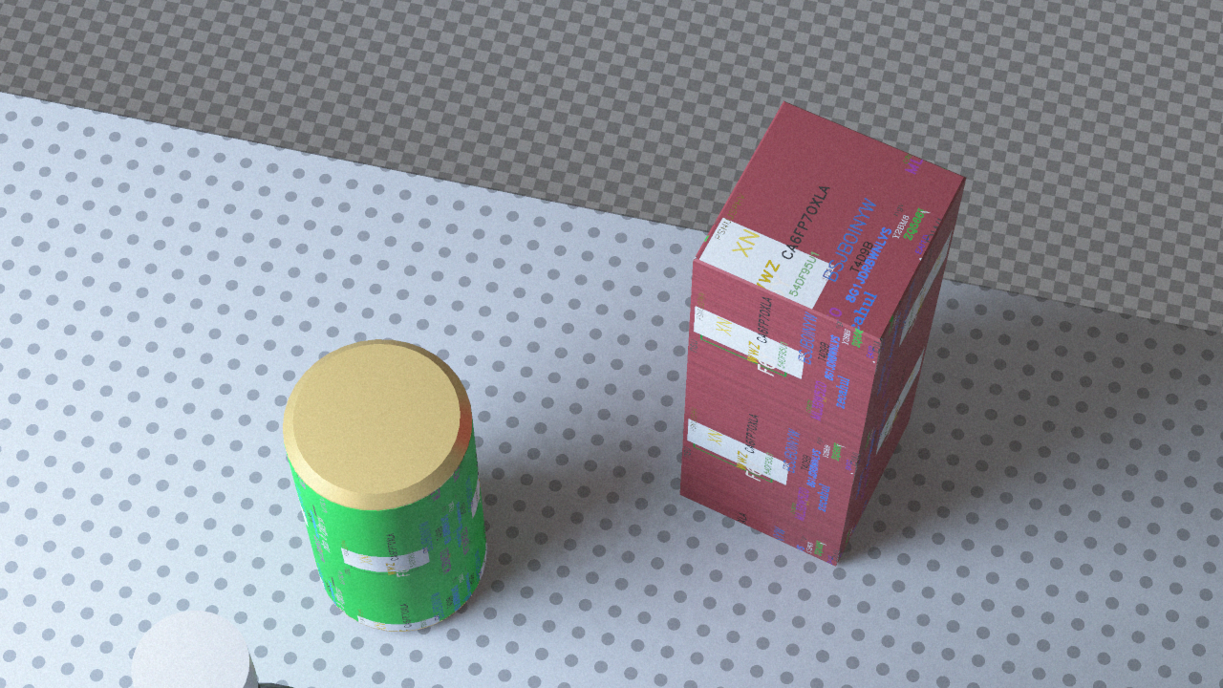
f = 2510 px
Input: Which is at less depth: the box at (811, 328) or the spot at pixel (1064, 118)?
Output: The box at (811, 328).
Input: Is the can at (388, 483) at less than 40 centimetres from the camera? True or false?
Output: False.
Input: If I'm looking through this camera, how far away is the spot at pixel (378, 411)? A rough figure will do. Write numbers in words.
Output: Eighty-seven centimetres.
